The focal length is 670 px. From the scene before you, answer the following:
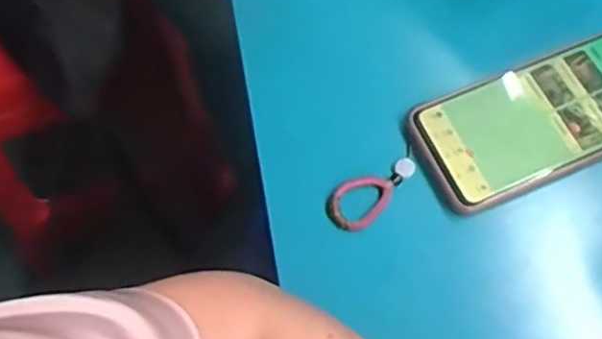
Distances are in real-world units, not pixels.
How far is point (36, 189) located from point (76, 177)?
62 millimetres

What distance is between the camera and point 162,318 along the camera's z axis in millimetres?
305

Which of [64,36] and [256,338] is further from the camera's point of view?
[64,36]

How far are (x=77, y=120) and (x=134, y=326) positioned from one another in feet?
1.73

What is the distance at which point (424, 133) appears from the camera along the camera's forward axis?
17.29 inches

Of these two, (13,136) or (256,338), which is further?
(13,136)

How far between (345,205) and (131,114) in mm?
427

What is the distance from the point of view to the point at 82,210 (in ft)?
2.74

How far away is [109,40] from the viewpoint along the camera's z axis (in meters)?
0.74

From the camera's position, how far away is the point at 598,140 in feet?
1.44

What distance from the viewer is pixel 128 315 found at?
29.5cm

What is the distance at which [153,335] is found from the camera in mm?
296

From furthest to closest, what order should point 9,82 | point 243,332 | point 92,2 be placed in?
point 9,82, point 92,2, point 243,332

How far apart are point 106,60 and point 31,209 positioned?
0.25 m

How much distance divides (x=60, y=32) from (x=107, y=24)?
5.2 centimetres

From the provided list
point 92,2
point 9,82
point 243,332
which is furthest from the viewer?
point 9,82

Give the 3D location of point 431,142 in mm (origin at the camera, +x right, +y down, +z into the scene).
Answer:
(85, -18, 436)

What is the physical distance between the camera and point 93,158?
808 mm

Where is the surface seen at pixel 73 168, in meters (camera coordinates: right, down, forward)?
(-0.279, -0.001, 0.815)

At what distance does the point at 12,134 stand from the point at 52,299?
605 millimetres

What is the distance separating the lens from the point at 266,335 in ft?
1.12

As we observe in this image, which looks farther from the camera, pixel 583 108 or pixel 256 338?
pixel 583 108

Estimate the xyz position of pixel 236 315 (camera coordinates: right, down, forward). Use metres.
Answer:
(-0.033, 0.074, 0.340)
